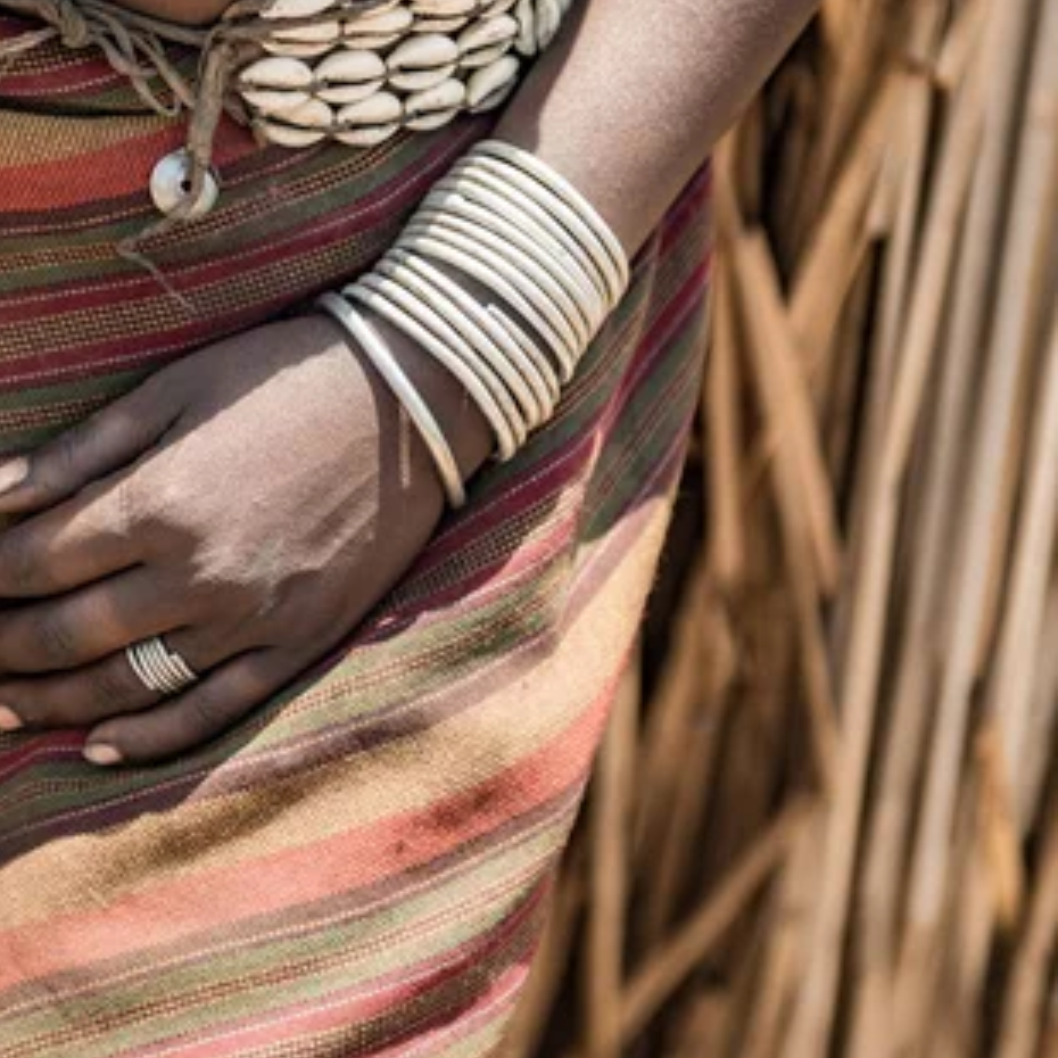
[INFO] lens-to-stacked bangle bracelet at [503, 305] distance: 114.8 cm
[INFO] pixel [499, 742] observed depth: 116.7 cm
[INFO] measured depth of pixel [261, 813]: 115.0 cm
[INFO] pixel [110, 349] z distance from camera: 117.0 cm
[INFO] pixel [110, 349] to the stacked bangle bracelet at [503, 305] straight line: 12.9 cm
